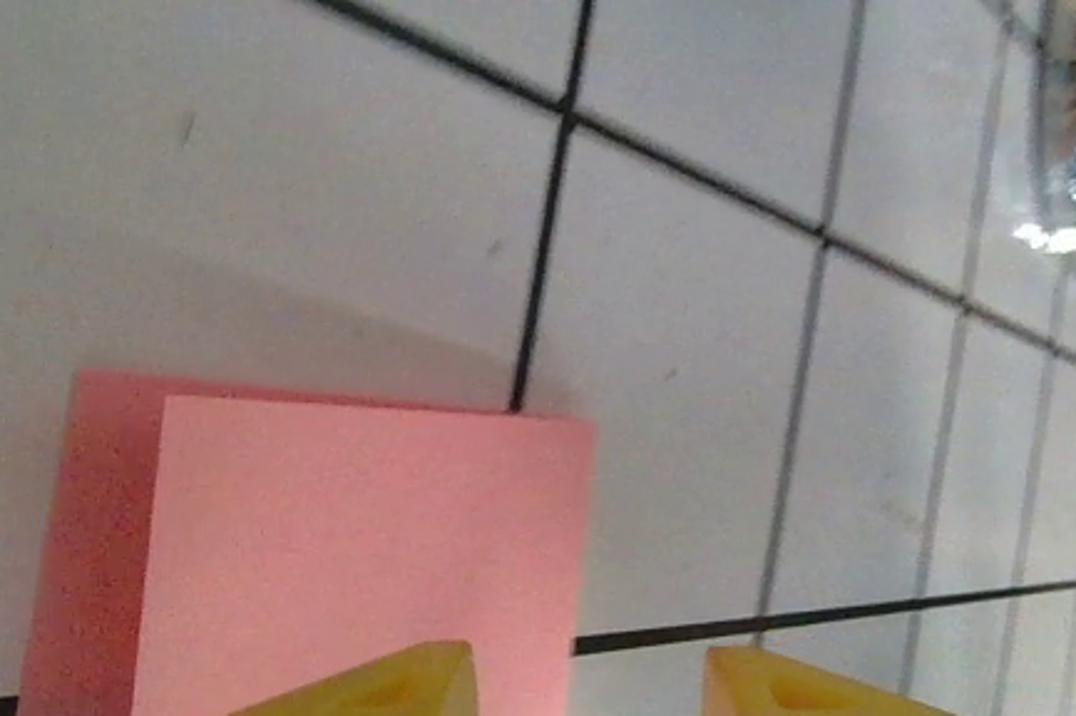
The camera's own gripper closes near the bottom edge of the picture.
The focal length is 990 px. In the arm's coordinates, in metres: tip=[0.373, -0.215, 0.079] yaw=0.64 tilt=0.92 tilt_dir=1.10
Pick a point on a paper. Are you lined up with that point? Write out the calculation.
Paper: pixel (354, 578)
Where the gripper would land if lowered straight down: (264, 564)
Error right in the image ≈ 0.014 m
Error up in the image ≈ -0.006 m
Image right, in the arm's axes = (cos(yaw), sin(yaw)) = (cos(0.64), sin(0.64)) = (0.802, 0.597)
Image up, in the arm's axes = (-sin(yaw), cos(yaw)) = (-0.597, 0.802)
Move = error right × image right + error up × image up = 0.014 × (0.802, 0.597) + (-0.006) × (-0.597, 0.802) = (0.015, 0.004) m
New position = tip + move = (0.373, -0.215) + (0.015, 0.004) = (0.388, -0.211) m
Distance to move = √(0.015² + 0.004²) = 0.016 m
Lined up (within 0.02 m)? 0.016 < 0.02, so yes
